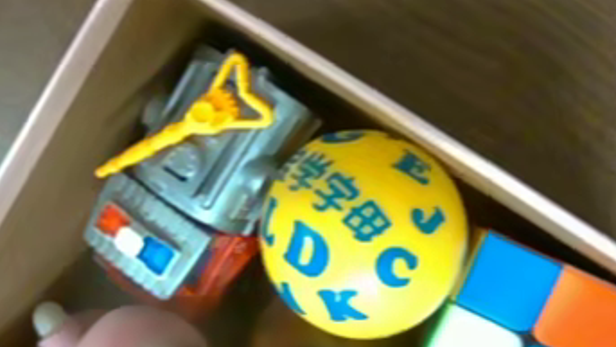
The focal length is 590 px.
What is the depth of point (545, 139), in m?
0.226
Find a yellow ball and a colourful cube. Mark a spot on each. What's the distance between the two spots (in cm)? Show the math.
Yellow ball: pixel (363, 214), depth ≈ 16.4 cm
Colourful cube: pixel (528, 344), depth ≈ 17.5 cm
Offset in the image plane ≈ 6.6 cm
Depth offset = 17.5 − 16.4 = 1.1 cm
Straight-line distance = √(offset in the image plane² + depth offset²) = √(6.6² + 1.1²) = 6.7 cm
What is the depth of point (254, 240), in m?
0.204
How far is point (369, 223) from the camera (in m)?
0.163
